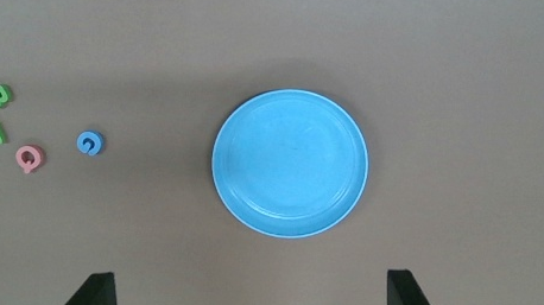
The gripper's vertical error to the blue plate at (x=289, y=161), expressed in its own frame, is 5.6 centimetres down.
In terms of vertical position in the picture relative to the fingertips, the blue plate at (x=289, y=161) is further up.
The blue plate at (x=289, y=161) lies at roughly 60.3 centimetres from the camera.
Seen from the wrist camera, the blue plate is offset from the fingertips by 2.5 centimetres to the right.
